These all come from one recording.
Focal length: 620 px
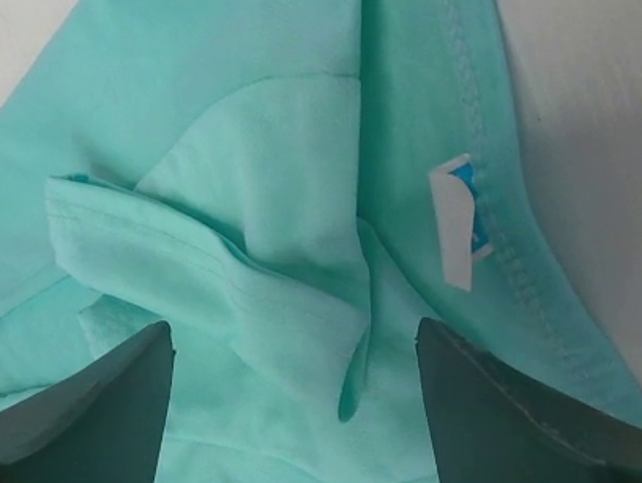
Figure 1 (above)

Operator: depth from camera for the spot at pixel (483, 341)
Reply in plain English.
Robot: About 16.1cm.
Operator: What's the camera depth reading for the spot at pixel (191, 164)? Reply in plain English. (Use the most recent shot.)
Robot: It's roughly 21.7cm from the lens.
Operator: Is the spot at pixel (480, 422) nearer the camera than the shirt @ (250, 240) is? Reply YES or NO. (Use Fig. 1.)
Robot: YES.
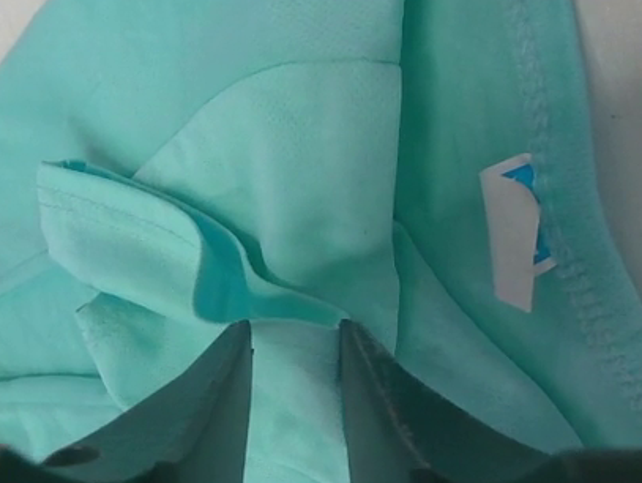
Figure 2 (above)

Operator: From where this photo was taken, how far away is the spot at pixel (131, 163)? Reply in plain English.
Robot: About 22.4cm from the camera.
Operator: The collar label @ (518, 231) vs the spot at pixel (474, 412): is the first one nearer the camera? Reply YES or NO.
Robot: YES.
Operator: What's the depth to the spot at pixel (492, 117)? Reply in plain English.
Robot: 13.9cm or so.
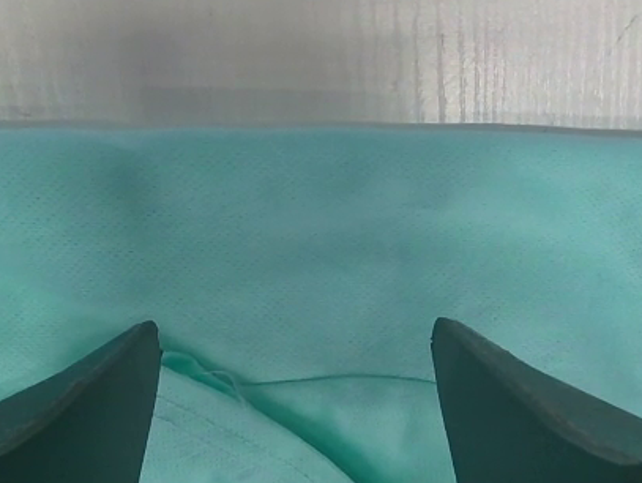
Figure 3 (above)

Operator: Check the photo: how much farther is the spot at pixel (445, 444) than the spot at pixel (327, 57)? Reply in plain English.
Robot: Depth difference is 3.3cm.
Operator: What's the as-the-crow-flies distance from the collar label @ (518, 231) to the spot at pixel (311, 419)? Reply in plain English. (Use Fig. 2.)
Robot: Somewhere around 8.5cm.
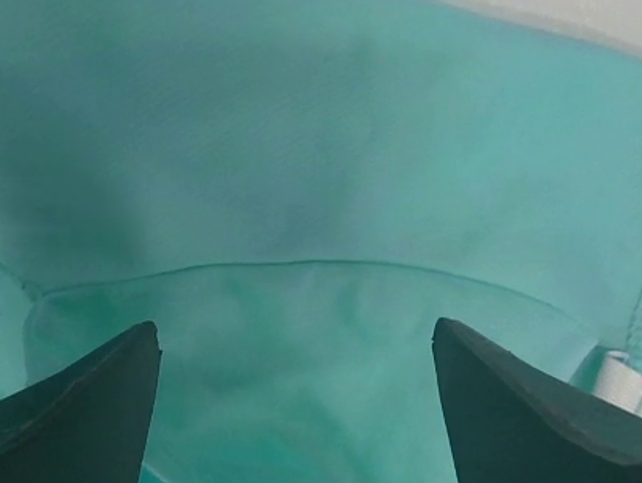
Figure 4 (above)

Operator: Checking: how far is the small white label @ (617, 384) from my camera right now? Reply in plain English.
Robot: The depth is 24.4cm.
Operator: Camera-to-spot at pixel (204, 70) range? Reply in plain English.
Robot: Around 15.7cm.
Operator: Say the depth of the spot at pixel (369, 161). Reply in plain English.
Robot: It's roughly 17.9cm from the lens.
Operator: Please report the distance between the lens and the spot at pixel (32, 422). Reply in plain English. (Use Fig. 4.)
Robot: It's 8.5cm away.
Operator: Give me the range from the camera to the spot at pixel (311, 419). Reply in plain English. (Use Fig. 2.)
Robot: It's about 18.1cm away.
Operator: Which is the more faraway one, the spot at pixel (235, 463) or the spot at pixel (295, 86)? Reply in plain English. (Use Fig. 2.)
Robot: The spot at pixel (295, 86) is deeper.
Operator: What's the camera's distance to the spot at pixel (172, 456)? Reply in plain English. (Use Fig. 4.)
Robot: Close to 18.9cm.
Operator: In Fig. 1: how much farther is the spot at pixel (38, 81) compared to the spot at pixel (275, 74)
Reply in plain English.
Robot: Looks like 9.6cm.
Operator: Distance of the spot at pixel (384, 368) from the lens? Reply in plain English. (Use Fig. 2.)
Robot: Estimated at 11.3cm.
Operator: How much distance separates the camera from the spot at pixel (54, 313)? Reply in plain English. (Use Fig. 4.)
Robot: The depth is 17.5cm.
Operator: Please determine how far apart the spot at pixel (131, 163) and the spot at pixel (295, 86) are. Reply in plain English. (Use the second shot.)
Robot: 9.5cm or so.
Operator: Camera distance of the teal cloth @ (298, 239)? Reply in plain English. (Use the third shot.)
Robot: Maybe 16.9cm.
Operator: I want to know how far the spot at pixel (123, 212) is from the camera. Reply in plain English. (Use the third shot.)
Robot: I'd say 16.3cm.
